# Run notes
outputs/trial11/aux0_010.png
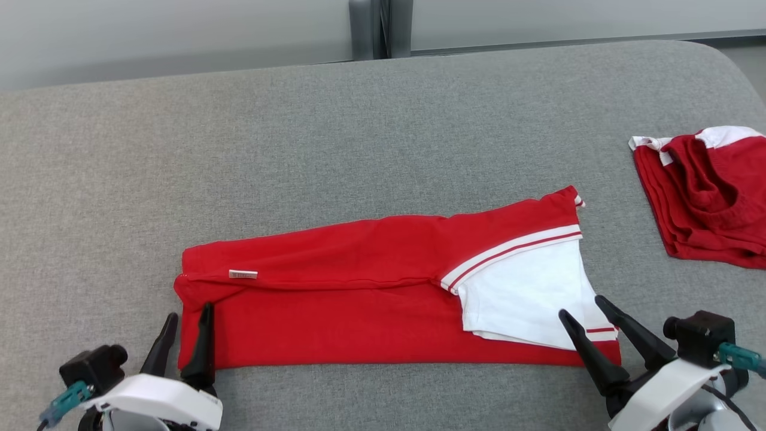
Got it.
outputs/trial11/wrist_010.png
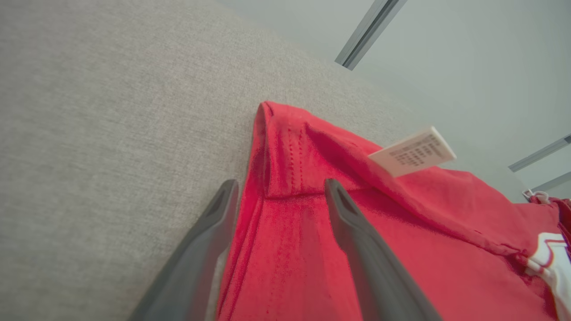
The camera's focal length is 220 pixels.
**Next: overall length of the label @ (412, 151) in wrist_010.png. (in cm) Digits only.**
3.4

